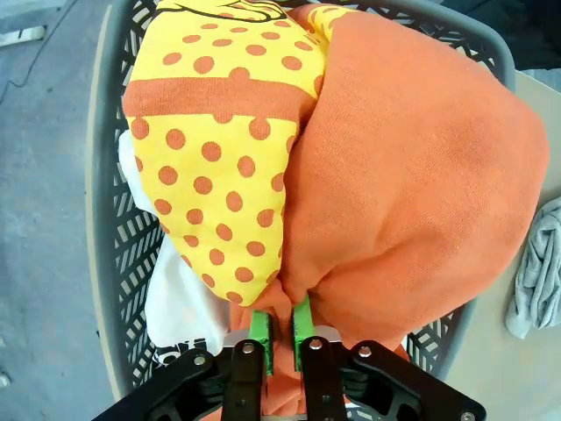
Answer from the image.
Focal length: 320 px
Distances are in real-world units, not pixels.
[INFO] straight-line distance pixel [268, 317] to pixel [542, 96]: 38.9 centimetres
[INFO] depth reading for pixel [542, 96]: 26.3 centimetres
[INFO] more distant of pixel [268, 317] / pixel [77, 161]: pixel [77, 161]
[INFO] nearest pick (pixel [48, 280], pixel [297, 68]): pixel [297, 68]
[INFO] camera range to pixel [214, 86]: 9.3 centimetres
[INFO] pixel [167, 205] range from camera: 10.6 centimetres
